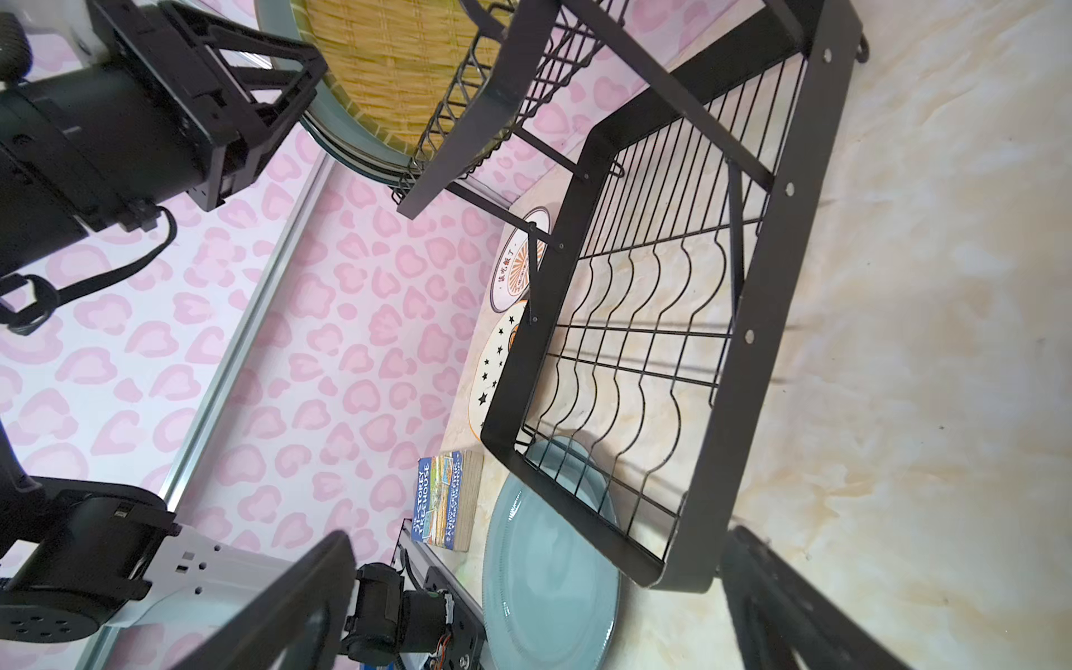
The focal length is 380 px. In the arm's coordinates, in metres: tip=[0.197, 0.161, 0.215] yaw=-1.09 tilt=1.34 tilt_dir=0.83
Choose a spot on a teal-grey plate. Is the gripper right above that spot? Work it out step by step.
Teal-grey plate: pixel (545, 579)
Spot straight below the gripper: (876, 603)
Gap right in the image ≈ -0.270 m
Gap up in the image ≈ 0.043 m
Image right, in the arm's axes = (cos(yaw), sin(yaw)) = (cos(-1.09), sin(-1.09)) = (0.462, -0.887)
Image up, in the arm's axes = (-sin(yaw), cos(yaw)) = (0.887, 0.462)
Move = gap right * image right + gap up * image up = -0.270 * (0.462, -0.887) + 0.043 * (0.887, 0.462) = (-0.087, 0.259) m
Goal = tip + move = (0.197, 0.161) + (-0.087, 0.259) = (0.110, 0.420) m
Length of the move = sqrt((-0.087)^2 + 0.259^2) = 0.273 m
Lined up (within 0.02 m)? 0.273 >= 0.02, so no
